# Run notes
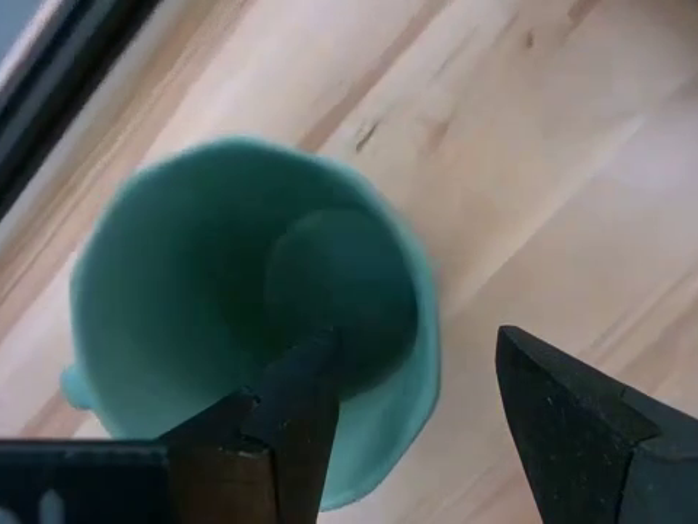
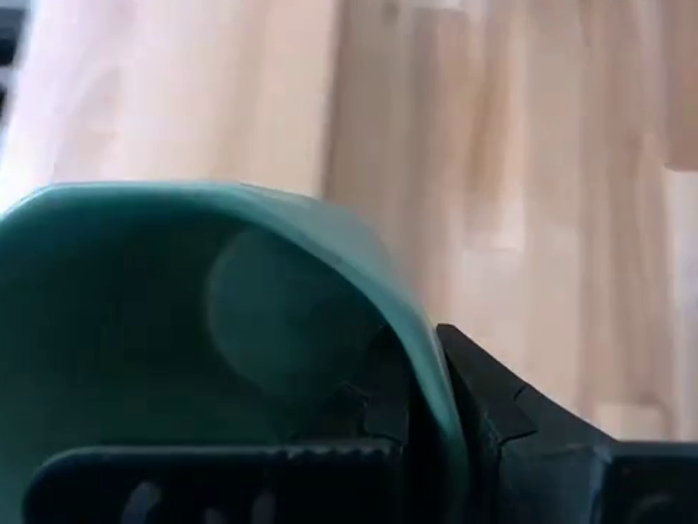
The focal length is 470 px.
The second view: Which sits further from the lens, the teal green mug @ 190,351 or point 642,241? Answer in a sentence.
Point 642,241, it's more distant.
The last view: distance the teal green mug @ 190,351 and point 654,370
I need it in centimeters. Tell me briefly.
Looks like 25.4 centimetres.
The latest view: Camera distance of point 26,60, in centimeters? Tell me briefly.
30.9 centimetres, roughly.
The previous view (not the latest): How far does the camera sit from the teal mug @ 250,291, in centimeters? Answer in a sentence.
I'd estimate 19.0 centimetres.
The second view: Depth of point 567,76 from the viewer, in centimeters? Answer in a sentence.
The depth is 30.2 centimetres.
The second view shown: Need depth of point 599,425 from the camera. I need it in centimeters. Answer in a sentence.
It's roughly 25.8 centimetres from the lens.
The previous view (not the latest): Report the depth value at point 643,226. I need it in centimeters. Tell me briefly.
Around 17.1 centimetres.
